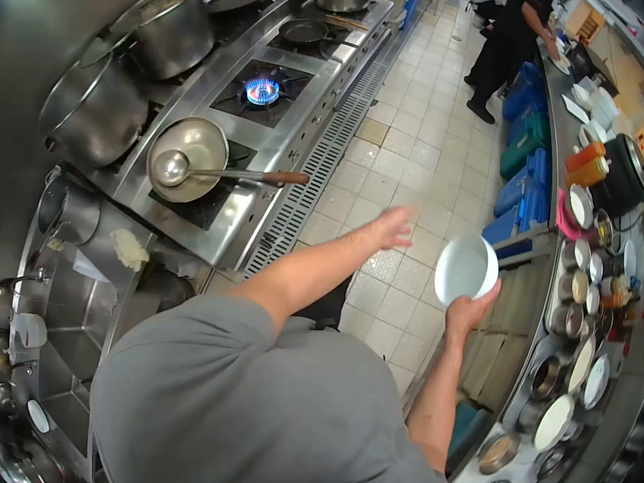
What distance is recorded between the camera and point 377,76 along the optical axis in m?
2.04

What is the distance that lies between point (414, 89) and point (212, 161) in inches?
82.52

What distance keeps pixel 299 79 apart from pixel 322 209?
92.0cm

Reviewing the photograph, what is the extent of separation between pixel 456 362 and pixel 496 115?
254.6 cm

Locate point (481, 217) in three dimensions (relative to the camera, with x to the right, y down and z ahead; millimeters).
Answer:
(1200, -176, 1707)

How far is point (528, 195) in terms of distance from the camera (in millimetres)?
1032

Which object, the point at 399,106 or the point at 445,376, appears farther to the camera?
the point at 399,106

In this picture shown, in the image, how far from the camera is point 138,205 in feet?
2.55

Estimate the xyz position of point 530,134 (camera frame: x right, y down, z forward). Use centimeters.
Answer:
(136.8, -68.3, 119.6)

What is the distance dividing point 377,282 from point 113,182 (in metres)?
1.49

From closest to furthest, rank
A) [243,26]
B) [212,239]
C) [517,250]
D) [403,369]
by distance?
[212,239] → [243,26] → [517,250] → [403,369]

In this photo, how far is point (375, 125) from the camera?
1887 mm

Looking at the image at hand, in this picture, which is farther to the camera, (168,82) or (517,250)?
(517,250)

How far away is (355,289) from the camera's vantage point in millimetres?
1584

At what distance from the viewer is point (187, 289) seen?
1469 millimetres

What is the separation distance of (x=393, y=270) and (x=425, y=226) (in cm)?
38.0

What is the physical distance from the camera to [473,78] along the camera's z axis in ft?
6.27

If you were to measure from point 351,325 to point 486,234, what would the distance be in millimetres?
1112

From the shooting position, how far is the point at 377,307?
1560 mm

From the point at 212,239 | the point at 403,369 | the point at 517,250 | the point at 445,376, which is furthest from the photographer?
the point at 403,369

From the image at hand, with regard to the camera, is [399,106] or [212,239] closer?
[212,239]

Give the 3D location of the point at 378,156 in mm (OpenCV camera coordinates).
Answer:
(411, -614, 1801)

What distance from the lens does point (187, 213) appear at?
2.585 ft
